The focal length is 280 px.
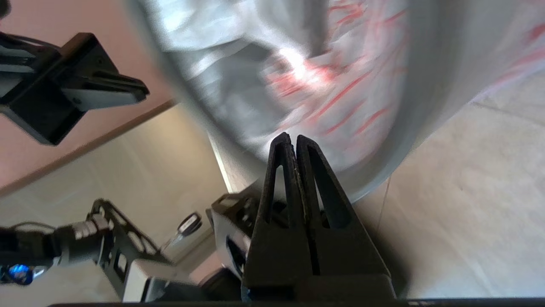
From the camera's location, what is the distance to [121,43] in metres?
0.652

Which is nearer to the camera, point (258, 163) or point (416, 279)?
point (258, 163)

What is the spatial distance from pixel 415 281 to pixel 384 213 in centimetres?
21.9

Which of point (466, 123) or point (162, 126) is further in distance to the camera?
point (162, 126)

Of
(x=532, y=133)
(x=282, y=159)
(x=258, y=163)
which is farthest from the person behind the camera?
(x=532, y=133)

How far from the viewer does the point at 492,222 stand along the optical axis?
0.412 metres

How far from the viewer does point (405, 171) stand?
0.470m

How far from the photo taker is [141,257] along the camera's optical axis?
1.703 ft

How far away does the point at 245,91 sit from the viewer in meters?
0.247

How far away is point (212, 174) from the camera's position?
1.322 metres

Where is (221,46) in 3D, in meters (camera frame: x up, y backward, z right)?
(0.093, -0.234, -0.045)

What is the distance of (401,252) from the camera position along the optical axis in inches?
24.00

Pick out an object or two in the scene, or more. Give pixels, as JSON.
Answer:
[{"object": "lined bin", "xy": [323, 72]}]

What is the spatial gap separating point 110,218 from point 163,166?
54.6 cm

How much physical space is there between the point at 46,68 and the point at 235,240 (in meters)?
0.466

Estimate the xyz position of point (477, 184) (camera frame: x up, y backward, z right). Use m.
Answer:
(-0.043, -0.394, 0.298)

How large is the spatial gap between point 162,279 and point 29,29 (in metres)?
0.548

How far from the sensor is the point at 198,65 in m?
0.243
